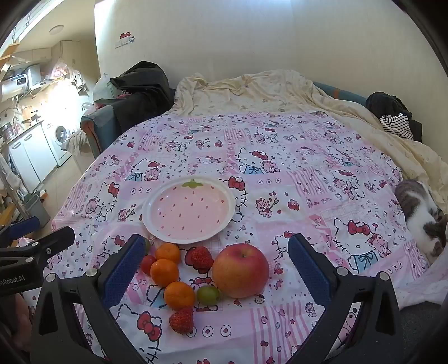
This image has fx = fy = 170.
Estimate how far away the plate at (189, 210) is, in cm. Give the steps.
Actual size ≈ 19.9 cm
Edges: (143, 221), (234, 198)
Size in pixels = √((234 − 143)² + (221 − 198)²) = 94 px
Depth = focal length × actual size / size in pixels = 170 × 19.9 / 94 = 36.0 cm
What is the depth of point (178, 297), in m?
0.187
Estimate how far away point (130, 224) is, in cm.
32.4
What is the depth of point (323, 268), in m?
0.066
